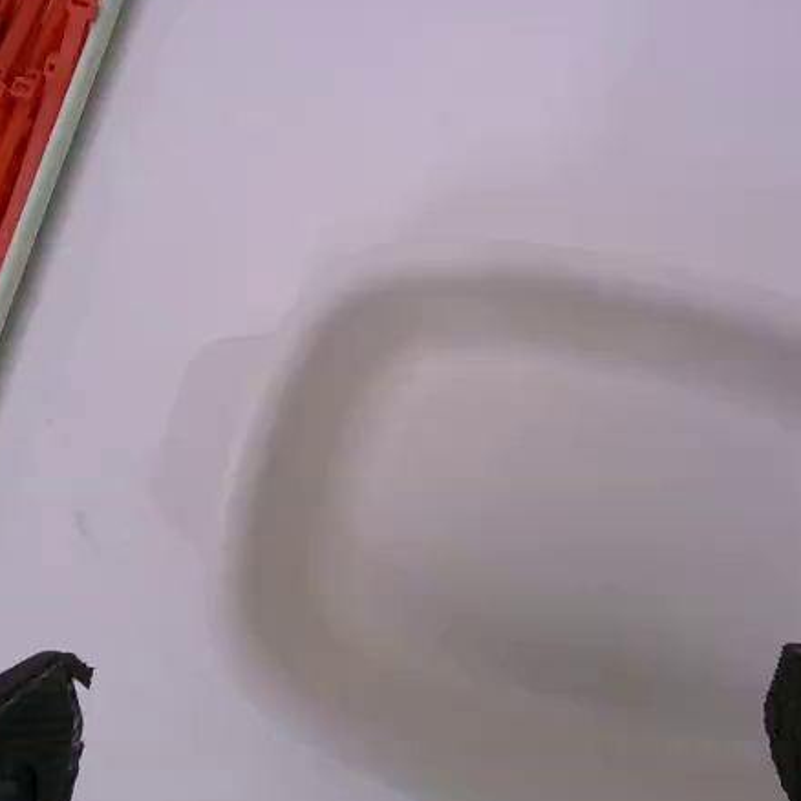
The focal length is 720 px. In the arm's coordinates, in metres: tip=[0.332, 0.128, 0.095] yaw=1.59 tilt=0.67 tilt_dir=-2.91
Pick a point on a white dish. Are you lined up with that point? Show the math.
White dish: pixel (555, 491)
Going straight down, the gripper lands at: (500, 624)
Gap right in the picture: about 0.018 m
Gap up in the picture: about 0.040 m
Picture right, in the arm's axes = (cos(yaw), sin(yaw)) = (cos(1.59), sin(1.59)) = (-0.019, 1.000)
Picture up, in the arm's axes = (-sin(yaw), cos(yaw)) = (-1.000, -0.019)
Move = gap right * picture right + gap up * picture up = 0.018 * (-0.019, 1.000) + 0.040 * (-1.000, -0.019) = (-0.040, 0.017) m
New position = tip + move = (0.332, 0.128) + (-0.040, 0.017) = (0.292, 0.145) m
Length of the move = sqrt((-0.040)^2 + 0.017^2) = 0.043 m
Lined up (within 0.02 m)? 0.043 >= 0.02, so no
